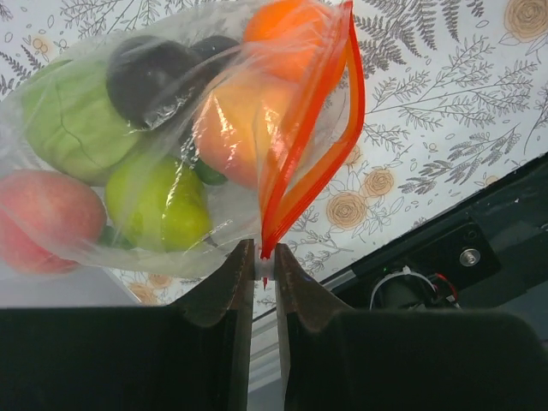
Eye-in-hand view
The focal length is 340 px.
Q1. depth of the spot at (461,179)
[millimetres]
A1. Estimated at 312 millimetres.

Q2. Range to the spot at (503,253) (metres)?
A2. I'd say 0.338 metres.

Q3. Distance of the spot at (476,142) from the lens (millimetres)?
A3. That's 299 millimetres.

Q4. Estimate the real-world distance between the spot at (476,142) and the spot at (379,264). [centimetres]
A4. About 14.8 centimetres, straight-line.

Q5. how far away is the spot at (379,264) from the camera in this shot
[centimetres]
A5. That's 35.5 centimetres.

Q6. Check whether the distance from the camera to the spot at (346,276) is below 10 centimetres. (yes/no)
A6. no

